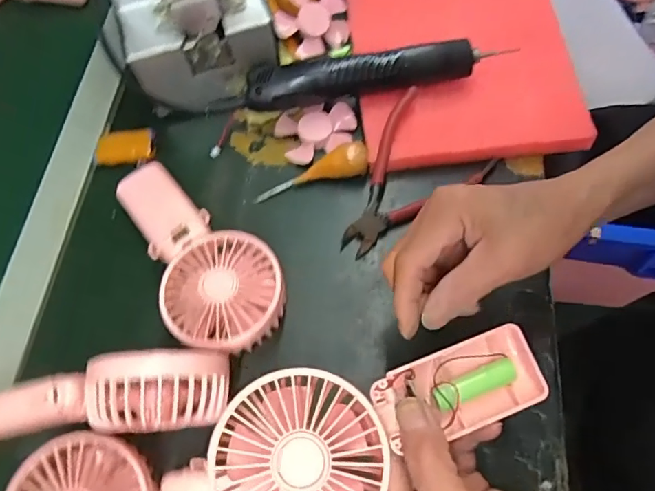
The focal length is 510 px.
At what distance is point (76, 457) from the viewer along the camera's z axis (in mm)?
325

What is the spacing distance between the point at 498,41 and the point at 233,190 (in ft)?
0.97

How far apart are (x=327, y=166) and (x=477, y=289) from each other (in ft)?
0.63

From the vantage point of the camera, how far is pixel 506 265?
287 millimetres

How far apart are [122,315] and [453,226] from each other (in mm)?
427

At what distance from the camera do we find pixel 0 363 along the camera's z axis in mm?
377

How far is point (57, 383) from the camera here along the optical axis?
0.33 m

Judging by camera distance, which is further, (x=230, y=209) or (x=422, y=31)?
(x=422, y=31)

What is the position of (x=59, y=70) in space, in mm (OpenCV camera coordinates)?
(-327, -213, 621)

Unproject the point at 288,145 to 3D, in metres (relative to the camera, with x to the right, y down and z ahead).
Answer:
(-0.035, -0.091, 0.463)

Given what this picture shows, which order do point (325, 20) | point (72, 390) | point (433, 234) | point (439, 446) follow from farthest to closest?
point (325, 20), point (72, 390), point (433, 234), point (439, 446)

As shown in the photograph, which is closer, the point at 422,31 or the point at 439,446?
the point at 439,446

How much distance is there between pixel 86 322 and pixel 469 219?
44.8 cm

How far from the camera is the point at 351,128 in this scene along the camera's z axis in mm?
466

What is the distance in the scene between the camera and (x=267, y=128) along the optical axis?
0.48 meters

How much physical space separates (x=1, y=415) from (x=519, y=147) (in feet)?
1.43

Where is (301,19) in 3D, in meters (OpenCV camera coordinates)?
(-0.026, -0.220, 0.496)

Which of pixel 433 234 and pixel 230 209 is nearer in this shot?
pixel 433 234

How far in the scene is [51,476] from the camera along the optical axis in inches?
12.59

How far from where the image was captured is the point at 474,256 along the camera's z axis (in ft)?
0.95

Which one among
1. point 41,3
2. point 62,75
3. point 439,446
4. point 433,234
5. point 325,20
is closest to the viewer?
point 439,446

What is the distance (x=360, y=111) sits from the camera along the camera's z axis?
1.553 feet

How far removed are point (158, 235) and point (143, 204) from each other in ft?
0.10
